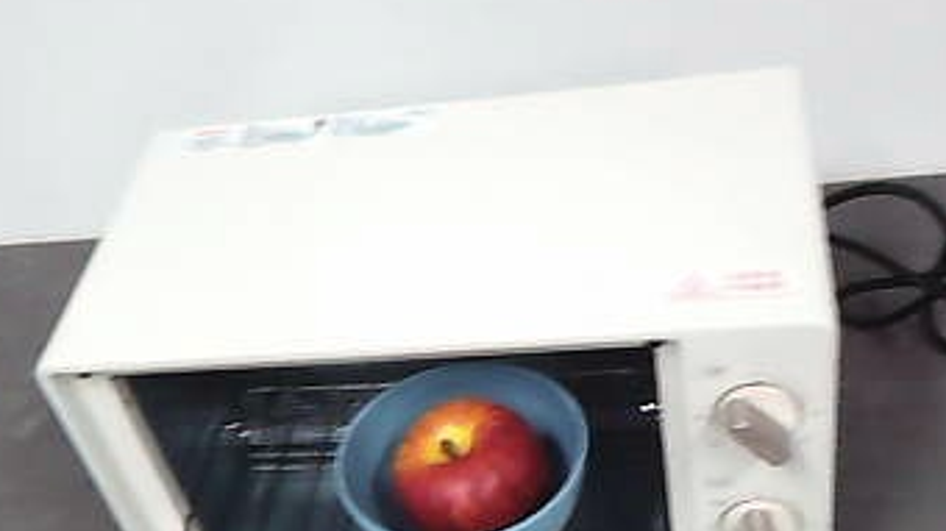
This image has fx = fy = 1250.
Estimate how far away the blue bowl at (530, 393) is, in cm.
60.1
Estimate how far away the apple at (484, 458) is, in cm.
57.7
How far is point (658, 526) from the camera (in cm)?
64.3
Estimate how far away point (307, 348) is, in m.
0.551
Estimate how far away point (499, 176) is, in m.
0.619
